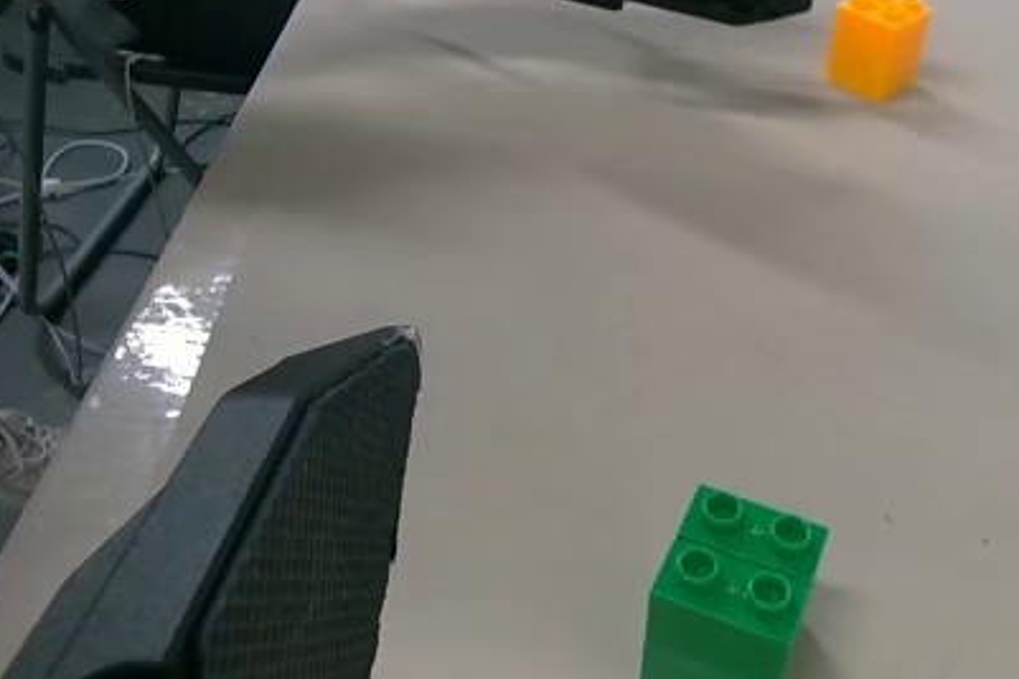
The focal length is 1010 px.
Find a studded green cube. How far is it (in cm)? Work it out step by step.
Position in the image: (733, 586)
Edge pixels: (653, 586), (800, 627)
Size in pixels = √((800 − 653)² + (627 − 586)²) = 153 px
Physical size ≈ 3.0 cm
Depth = focal length × physical size / size in pixels = 1010 × 3.0 / 153 = 19.8 cm
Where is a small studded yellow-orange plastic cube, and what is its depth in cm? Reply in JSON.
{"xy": [885, 24], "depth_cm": 42.0}
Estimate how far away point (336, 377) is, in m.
0.080
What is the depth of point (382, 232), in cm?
34.6
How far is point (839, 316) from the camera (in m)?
0.328
